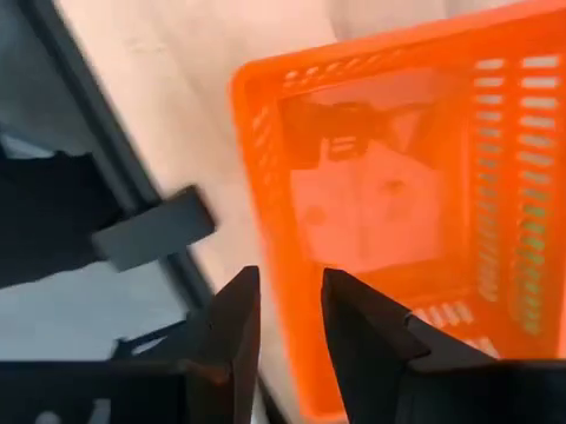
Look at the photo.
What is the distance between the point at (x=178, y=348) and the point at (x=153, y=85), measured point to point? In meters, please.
roughly 0.135 meters

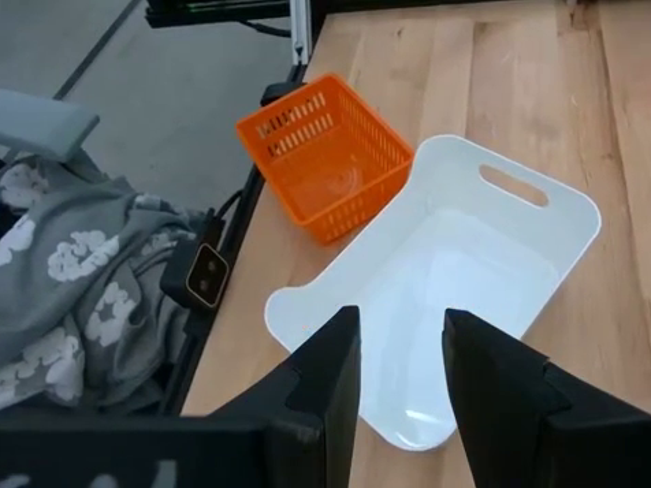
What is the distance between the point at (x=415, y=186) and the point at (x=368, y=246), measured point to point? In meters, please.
roughly 0.063 meters

